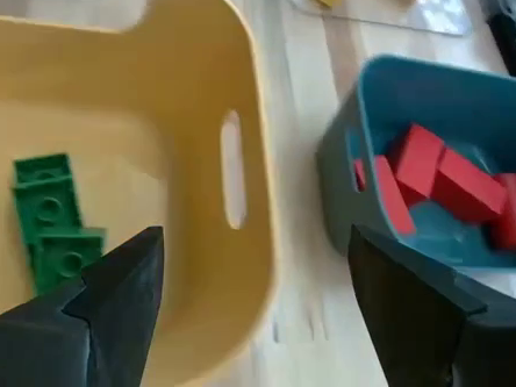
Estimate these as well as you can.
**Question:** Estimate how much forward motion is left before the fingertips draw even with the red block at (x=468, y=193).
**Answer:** About 17.7 cm.

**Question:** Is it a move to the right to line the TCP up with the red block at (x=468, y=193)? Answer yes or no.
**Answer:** Yes.

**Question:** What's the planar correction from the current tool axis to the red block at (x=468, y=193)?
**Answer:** 18.7 cm right / 5.7 cm down.

